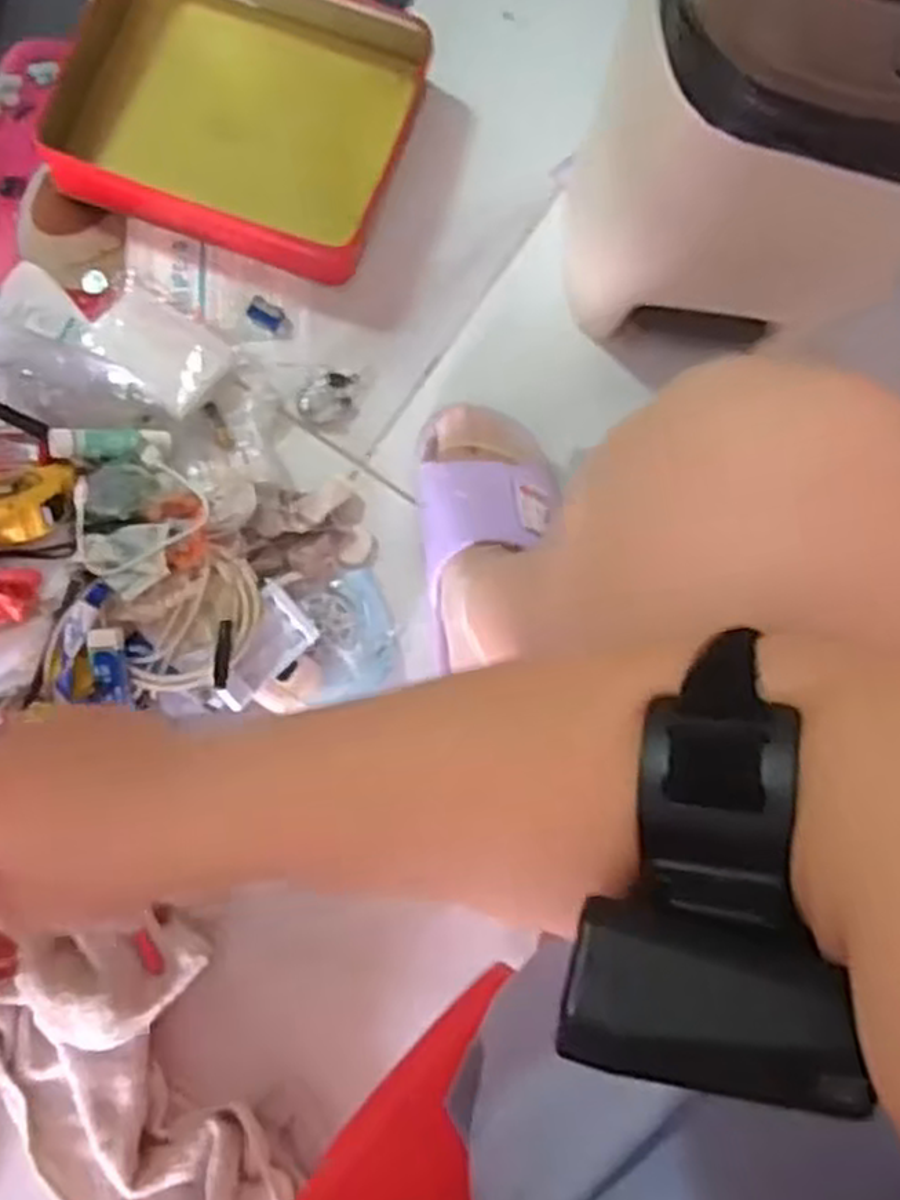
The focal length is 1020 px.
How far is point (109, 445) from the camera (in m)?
0.699
